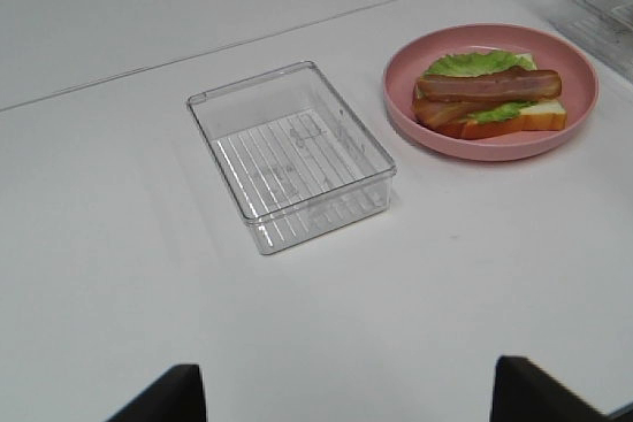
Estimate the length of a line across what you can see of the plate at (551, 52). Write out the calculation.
True span ≈ 20.5 cm
Edge pixels: (383, 92), (597, 92)
Span in the image = 597 - 383 = 214 px
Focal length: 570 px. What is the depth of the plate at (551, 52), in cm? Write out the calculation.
Depth = focal length × true span / span in the image = 570 × 20.5 / 214 = 54.6 cm
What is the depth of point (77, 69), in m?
0.69
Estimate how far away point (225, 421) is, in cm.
38.1
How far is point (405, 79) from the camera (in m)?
0.61
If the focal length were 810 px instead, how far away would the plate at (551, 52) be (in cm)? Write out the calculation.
Depth = focal length × true span / span in the image = 810 × 20.5 / 214 = 77.6 cm
